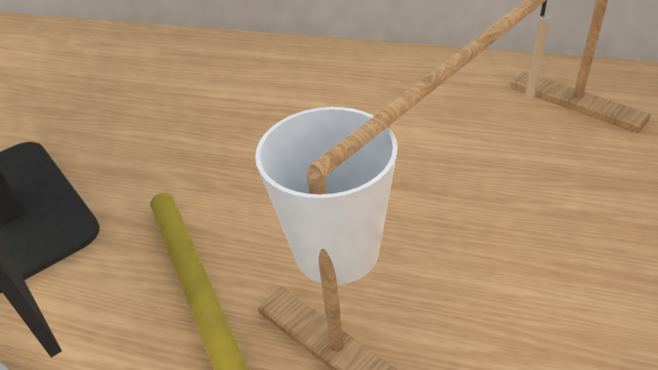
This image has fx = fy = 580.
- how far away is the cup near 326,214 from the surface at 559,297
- 26.5cm
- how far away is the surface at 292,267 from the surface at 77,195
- 26.5cm
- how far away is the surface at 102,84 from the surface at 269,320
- 49.2cm
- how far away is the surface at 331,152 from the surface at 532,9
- 24.0cm
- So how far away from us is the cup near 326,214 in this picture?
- 35.6cm
